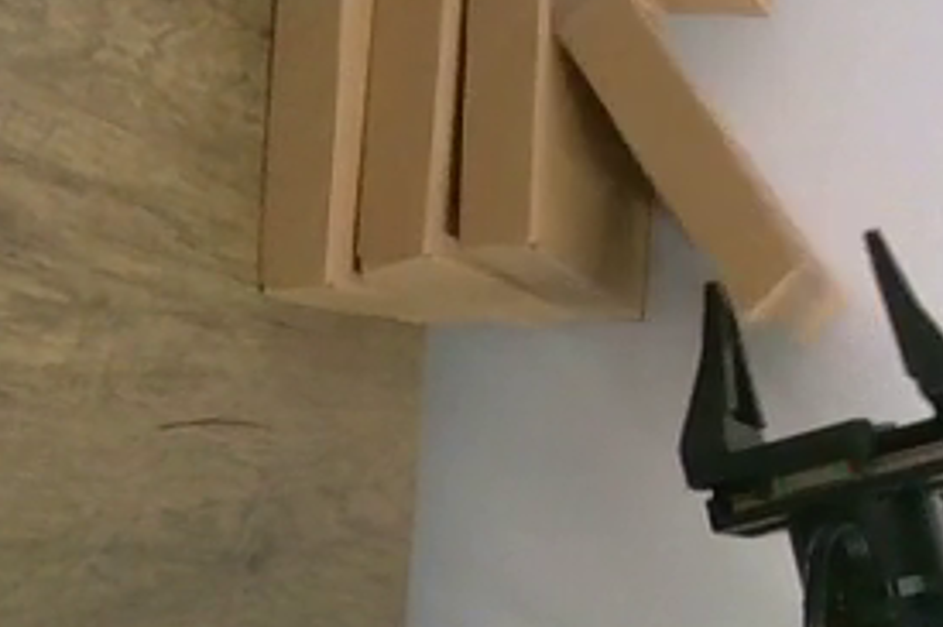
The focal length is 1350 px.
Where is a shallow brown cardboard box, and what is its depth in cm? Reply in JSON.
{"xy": [684, 145], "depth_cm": 50.5}
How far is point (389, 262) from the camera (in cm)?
52.2
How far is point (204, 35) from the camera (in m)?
0.477
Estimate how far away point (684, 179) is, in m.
0.506
